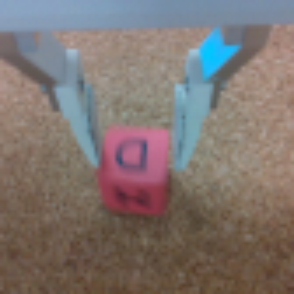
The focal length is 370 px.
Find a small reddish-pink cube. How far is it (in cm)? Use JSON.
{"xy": [134, 173], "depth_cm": 17.9}
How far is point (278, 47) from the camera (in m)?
0.274
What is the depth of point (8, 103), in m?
0.264
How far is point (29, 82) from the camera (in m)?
0.273
